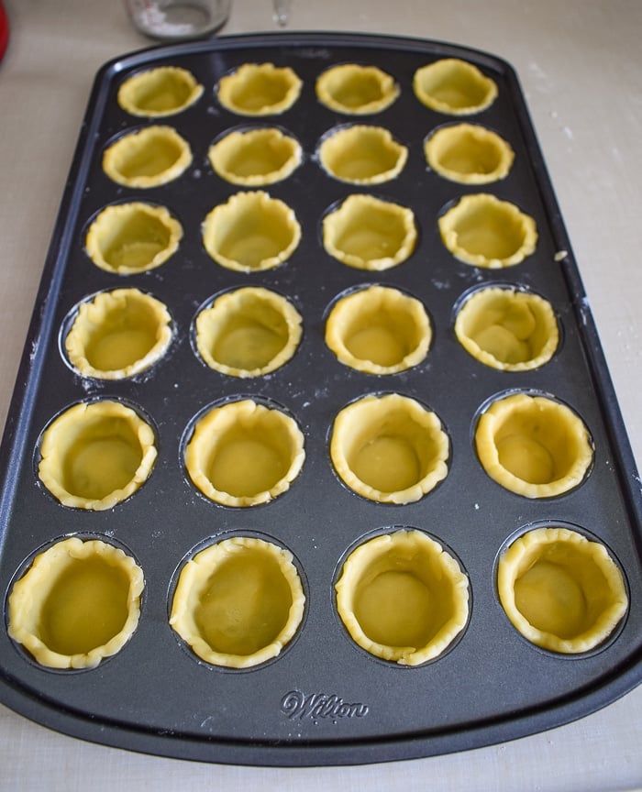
The indented dough base near [403, 598] is how far from the camera?
a: 195 millimetres
b: 369 millimetres
b
The raw shortcrust pastry near [76, 603] is how far from the camera?
a: 728 millimetres
b: 365 millimetres
b
The wilton logo embossed on pan is how far from the camera?
a: 631 millimetres
b: 330 millimetres
b
Pixel [634, 394] is how far from the camera?
a: 407 millimetres
b: 86 millimetres
c: 187 millimetres
a
Pixel [427, 440] is how far from the camera?
a: 2518 millimetres
b: 722 millimetres
c: 1348 millimetres
d: 386 millimetres
d
Pixel [550, 532] is how far from the camera?
a: 726 millimetres
b: 179 millimetres
c: 361 millimetres
c
